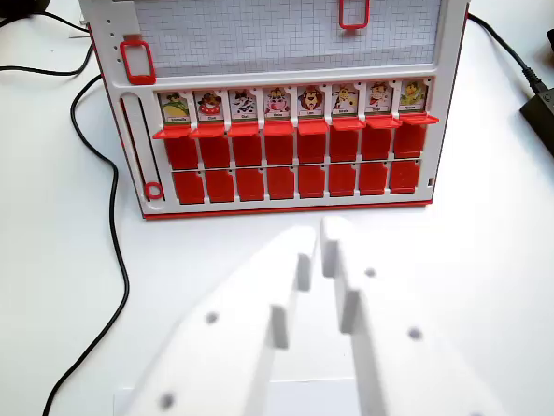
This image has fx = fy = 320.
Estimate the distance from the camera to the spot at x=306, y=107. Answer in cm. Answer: 29.3 cm.
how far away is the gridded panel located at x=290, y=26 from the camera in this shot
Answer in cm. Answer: 25.8 cm.
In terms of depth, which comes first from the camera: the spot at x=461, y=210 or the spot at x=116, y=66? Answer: The spot at x=116, y=66.
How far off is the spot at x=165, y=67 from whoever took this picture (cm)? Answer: 27.2 cm.
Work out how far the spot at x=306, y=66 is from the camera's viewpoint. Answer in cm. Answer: 27.4 cm.
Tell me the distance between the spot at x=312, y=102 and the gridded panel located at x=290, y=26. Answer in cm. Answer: 6.5 cm.
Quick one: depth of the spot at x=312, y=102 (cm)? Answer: 29.1 cm.
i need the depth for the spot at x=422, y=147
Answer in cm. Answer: 31.2 cm.
